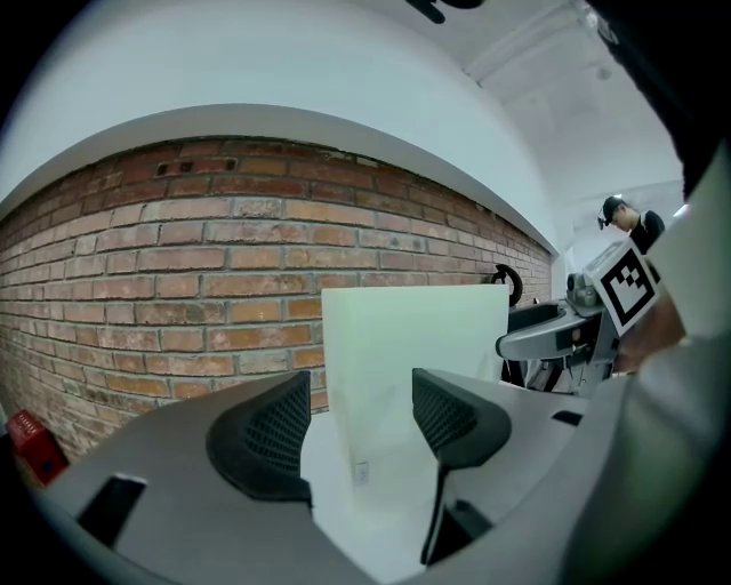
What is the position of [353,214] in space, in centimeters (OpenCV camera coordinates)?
(-2.8, -20.3, 43.6)

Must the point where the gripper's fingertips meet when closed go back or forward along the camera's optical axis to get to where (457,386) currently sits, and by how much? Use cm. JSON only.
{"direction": "back", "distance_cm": 4.8}

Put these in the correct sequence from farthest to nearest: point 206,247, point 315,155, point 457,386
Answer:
point 315,155 > point 206,247 > point 457,386

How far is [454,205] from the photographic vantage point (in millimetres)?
618

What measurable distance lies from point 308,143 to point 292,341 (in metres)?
0.517

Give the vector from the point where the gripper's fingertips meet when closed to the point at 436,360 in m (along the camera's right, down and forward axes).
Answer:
(0.043, -0.004, 0.002)

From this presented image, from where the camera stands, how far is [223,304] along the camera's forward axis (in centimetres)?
30.8

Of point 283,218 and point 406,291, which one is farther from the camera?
point 283,218

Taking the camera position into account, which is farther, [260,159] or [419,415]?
[260,159]

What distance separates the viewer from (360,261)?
17.41 inches

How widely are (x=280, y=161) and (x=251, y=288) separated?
0.324 meters

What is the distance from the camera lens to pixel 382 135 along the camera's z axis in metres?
0.325

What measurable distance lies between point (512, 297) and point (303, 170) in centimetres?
79.3

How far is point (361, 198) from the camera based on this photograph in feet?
1.461

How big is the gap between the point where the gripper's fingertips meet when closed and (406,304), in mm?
48

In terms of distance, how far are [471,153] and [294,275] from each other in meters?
0.733

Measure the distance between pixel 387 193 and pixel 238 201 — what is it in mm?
405

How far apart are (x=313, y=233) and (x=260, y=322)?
0.237 meters

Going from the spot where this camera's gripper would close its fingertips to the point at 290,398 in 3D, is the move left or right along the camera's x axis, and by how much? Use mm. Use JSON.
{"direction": "left", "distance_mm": 41}

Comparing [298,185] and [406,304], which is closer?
[406,304]

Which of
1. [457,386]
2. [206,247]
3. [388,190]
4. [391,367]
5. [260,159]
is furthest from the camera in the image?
[388,190]

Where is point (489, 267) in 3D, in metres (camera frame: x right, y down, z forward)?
(0.611, -0.111, 0.731)

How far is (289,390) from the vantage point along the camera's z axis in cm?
6.8

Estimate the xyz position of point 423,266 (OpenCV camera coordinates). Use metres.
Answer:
(0.190, -0.077, 0.536)

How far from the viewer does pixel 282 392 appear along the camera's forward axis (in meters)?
0.064

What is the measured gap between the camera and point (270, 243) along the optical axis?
0.352 meters

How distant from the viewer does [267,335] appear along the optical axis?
0.347m
